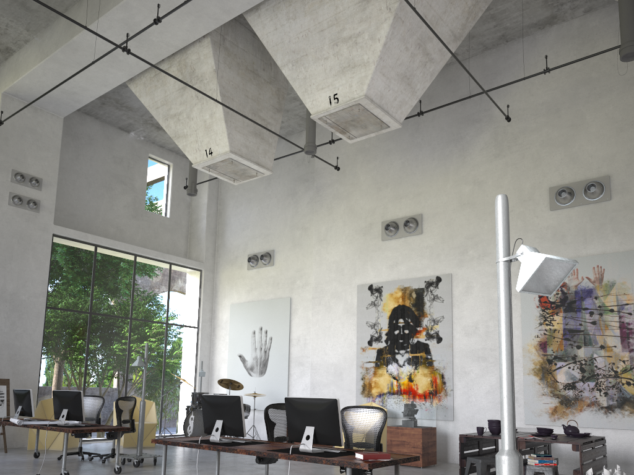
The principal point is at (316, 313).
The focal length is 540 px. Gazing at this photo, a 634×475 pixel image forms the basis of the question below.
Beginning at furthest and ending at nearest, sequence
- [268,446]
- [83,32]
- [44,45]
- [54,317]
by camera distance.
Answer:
[54,317] > [44,45] > [83,32] > [268,446]

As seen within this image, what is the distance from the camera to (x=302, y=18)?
29.4 feet

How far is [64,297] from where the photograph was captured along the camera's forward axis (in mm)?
28339

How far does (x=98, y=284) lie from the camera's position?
33415 mm

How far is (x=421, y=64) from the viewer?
29.3 ft

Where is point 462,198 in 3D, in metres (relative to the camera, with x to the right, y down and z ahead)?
(3.05, -2.41, 11.41)

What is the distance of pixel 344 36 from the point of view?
8.57 m

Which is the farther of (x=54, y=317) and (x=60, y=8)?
(x=54, y=317)

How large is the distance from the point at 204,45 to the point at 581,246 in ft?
25.9

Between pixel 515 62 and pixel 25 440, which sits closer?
pixel 515 62

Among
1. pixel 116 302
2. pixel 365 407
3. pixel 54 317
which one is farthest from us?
pixel 116 302

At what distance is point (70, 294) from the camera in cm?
2917

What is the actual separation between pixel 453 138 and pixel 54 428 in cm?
950

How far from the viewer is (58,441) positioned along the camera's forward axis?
37.7ft

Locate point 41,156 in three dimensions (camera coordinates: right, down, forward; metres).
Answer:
(-6.45, -3.66, 12.71)

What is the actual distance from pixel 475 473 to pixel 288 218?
8579mm

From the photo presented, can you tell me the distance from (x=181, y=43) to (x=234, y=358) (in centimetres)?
835

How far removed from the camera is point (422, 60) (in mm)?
8898

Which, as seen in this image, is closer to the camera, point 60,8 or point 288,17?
point 288,17

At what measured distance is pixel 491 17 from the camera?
1047cm

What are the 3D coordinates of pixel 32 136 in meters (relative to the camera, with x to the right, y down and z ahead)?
(-6.58, -4.09, 12.58)

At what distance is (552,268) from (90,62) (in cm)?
1209

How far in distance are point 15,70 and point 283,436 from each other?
10312 mm
